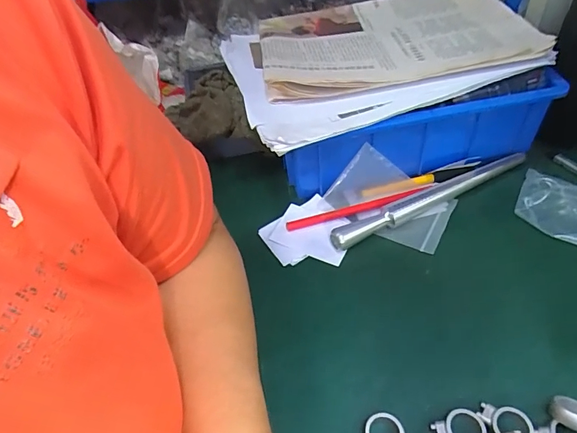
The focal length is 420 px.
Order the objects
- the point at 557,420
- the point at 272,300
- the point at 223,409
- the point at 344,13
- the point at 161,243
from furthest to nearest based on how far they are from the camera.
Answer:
the point at 344,13
the point at 272,300
the point at 557,420
the point at 161,243
the point at 223,409

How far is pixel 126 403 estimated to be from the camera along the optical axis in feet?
0.587

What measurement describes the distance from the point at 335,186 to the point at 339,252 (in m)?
0.074

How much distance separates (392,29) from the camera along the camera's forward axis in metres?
0.493

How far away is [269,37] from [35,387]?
0.463m

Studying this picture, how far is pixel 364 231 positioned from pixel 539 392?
0.610ft

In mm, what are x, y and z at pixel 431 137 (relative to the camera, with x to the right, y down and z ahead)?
(145, -80, 419)

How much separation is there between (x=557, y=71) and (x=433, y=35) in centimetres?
13.0

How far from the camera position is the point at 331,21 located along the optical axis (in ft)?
1.777

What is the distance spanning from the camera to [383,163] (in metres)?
0.424

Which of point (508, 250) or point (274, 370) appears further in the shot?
point (508, 250)

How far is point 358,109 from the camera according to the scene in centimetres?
40.5

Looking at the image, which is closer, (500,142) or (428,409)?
(428,409)

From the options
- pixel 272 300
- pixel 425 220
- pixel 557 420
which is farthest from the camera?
pixel 425 220

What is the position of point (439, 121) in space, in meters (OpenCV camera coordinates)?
(0.147, -0.092, 0.402)

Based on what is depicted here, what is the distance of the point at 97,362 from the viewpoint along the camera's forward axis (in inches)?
6.53

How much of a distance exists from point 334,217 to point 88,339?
0.292m

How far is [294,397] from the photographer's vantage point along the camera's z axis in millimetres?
305

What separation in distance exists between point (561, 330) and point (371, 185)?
0.212 meters

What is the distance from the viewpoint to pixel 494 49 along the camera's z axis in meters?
0.406

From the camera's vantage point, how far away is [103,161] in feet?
0.582

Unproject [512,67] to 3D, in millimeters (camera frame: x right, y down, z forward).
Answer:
(216, -143, 397)

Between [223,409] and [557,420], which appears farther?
[557,420]
